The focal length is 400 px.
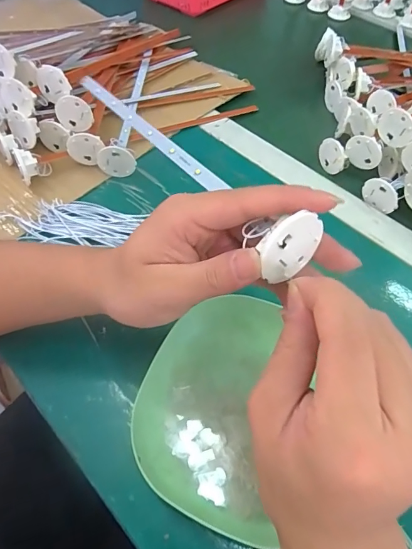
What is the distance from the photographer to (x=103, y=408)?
30.6 centimetres

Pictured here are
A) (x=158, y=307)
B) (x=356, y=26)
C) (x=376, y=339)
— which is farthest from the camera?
(x=356, y=26)

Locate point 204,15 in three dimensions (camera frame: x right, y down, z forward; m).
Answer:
(-0.002, -0.473, 0.679)

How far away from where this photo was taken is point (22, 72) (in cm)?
41.9

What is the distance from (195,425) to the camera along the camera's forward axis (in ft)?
0.947

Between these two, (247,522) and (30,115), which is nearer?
(247,522)

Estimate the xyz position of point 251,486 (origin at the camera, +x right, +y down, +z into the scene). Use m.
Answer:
(0.029, 0.130, 0.265)

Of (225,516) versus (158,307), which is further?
(225,516)

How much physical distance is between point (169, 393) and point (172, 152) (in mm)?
168

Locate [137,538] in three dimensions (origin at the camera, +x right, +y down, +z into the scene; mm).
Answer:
(-40, 156, 262)

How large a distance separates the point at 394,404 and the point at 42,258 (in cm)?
22.2

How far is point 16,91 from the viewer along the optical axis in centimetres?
39.6

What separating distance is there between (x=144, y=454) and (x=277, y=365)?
0.429ft

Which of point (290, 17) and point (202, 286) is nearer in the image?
point (202, 286)

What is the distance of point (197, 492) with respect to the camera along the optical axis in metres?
0.262

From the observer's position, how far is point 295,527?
0.173 m

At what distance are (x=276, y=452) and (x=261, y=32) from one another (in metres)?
0.753

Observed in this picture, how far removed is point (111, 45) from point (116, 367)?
0.478 m

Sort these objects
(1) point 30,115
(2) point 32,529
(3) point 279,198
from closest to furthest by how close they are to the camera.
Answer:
(3) point 279,198 → (1) point 30,115 → (2) point 32,529

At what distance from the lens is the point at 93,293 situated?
241 mm

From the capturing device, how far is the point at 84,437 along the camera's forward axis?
0.295 m

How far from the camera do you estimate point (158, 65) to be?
21.17 inches

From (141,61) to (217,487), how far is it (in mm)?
504
